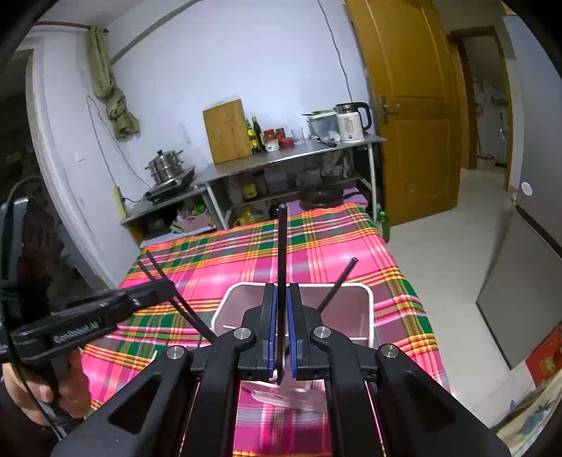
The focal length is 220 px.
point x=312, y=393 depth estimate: 14.6 cm.
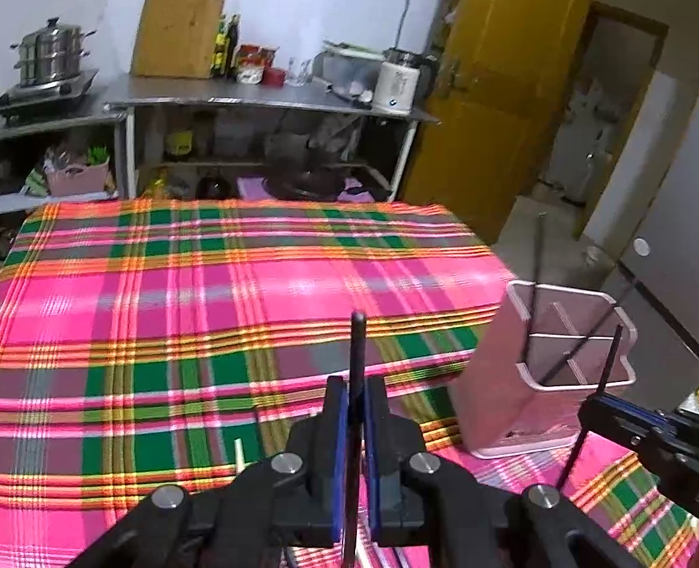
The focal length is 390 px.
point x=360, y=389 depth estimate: 11.4 cm.
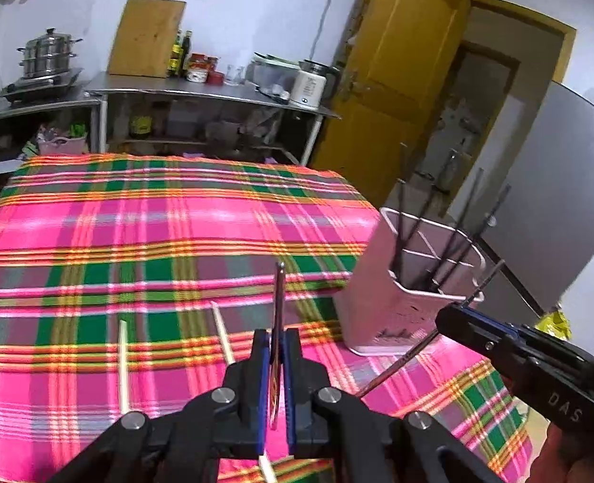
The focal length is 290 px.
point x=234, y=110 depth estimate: 145.9 cm.
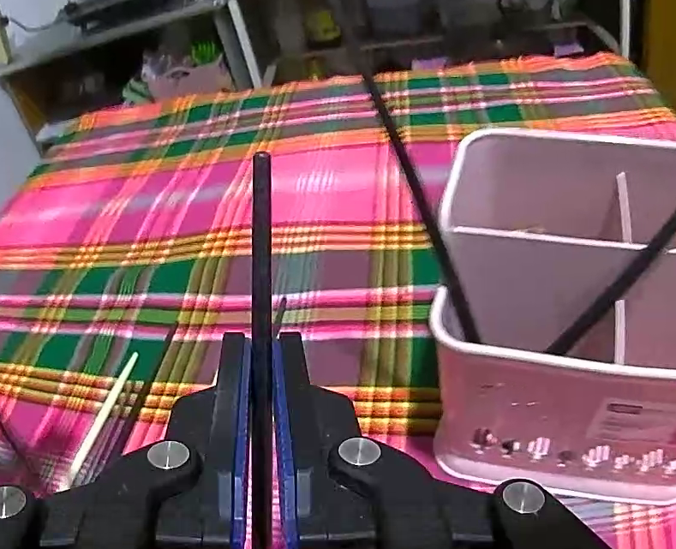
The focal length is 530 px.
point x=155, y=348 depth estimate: 35.0 cm.
